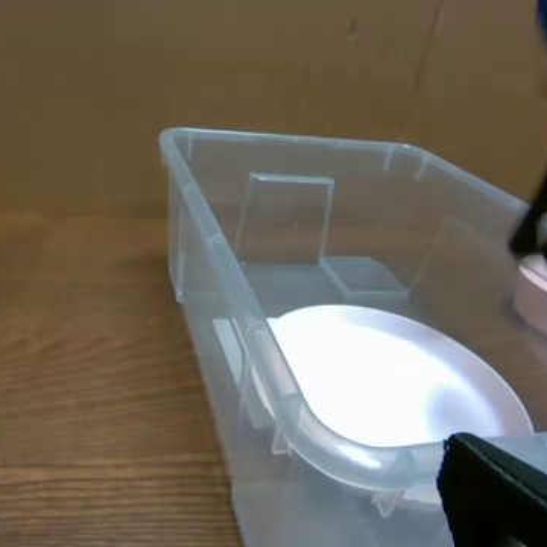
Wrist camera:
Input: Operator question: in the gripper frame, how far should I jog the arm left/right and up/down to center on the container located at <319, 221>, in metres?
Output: right: 0.116 m, then down: 0.095 m
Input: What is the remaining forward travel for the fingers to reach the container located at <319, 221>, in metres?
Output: 0.392 m
